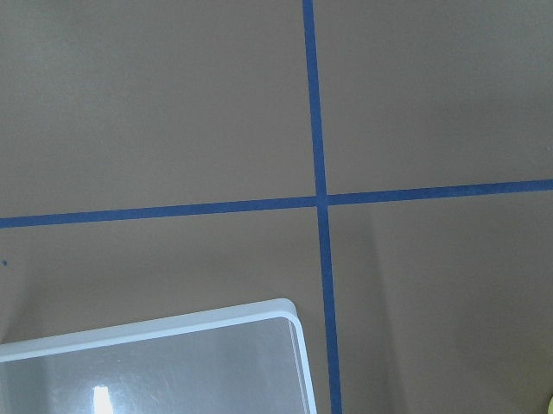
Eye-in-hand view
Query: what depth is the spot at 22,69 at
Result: 15.9 inches
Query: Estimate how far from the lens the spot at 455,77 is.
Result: 14.6 inches
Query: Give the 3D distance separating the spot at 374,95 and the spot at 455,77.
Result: 3.0 inches
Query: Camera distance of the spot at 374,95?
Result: 14.8 inches
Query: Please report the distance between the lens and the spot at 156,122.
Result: 15.4 inches
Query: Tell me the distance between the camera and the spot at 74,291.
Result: 15.4 inches
